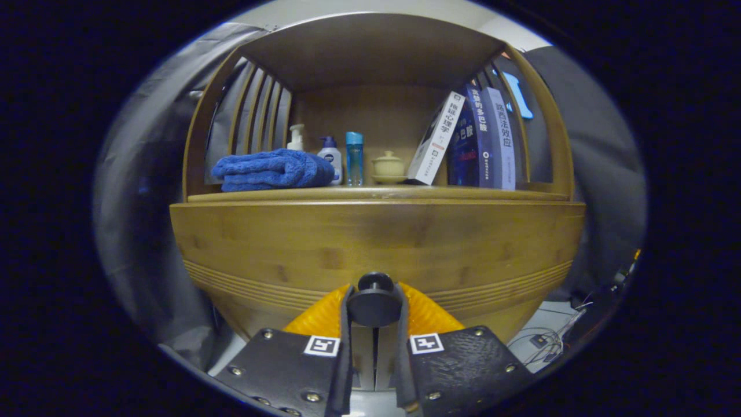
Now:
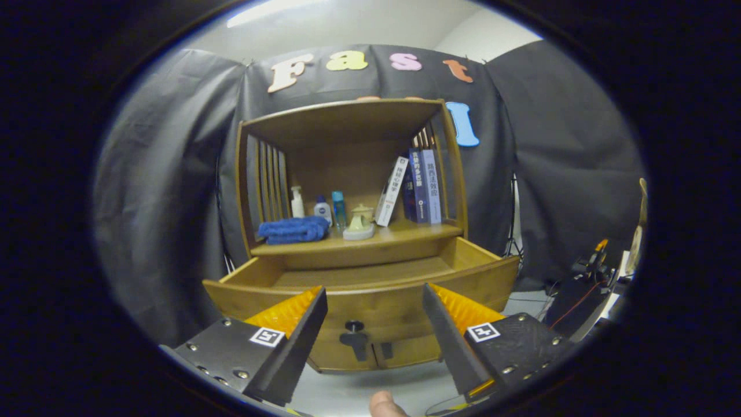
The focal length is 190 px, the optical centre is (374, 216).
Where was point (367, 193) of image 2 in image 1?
[398, 145]
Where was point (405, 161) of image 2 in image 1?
[461, 98]
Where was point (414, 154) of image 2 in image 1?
[474, 92]
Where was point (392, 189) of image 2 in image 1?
[443, 129]
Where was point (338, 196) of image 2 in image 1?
[356, 138]
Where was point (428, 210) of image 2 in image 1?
[496, 167]
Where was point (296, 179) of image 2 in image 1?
[301, 124]
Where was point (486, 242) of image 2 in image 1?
hidden
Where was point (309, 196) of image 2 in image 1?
[314, 141]
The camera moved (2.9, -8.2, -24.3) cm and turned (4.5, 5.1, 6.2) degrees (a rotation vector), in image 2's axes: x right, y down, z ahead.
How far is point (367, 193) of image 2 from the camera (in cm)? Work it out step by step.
In image 1: (398, 145)
Lens distortion: too large to triangulate
Estimated depth ≈ 75.4 cm
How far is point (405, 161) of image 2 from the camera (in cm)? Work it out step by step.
In image 1: (461, 98)
Lens distortion: too large to triangulate
Estimated depth ≈ 57.7 cm
